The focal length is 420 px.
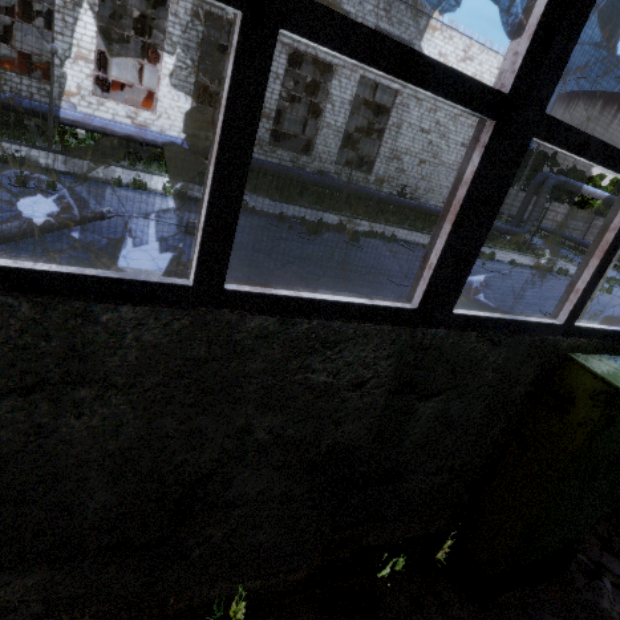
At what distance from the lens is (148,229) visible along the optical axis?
1120 cm

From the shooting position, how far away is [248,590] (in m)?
3.22

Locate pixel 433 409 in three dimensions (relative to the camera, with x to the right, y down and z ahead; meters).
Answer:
(0.89, 0.72, 3.02)

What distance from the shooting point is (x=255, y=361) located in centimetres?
222

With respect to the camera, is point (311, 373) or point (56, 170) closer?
point (311, 373)

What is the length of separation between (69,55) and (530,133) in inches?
938

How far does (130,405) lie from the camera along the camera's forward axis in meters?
2.06

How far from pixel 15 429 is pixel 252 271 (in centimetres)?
879

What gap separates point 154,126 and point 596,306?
76.8 ft

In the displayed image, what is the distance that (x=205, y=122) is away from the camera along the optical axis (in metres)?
25.8

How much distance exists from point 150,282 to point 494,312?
2267mm

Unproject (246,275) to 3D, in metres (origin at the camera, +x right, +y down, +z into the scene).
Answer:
(-1.52, -0.82, 10.19)

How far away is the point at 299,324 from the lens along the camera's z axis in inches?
87.2

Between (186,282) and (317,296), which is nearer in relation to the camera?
(186,282)

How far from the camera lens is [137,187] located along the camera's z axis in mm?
14490

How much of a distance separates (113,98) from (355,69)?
13.5 meters

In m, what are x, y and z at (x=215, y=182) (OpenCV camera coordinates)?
(-0.39, -0.52, 1.77)

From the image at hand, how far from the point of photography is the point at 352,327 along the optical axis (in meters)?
2.36

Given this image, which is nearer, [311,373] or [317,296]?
[317,296]

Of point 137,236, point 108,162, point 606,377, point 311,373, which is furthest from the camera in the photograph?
point 108,162

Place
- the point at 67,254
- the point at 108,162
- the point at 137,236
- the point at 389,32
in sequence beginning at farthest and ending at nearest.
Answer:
the point at 389,32 → the point at 108,162 → the point at 137,236 → the point at 67,254

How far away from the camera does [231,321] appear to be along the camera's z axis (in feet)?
6.74

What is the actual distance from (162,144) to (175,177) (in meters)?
2.35
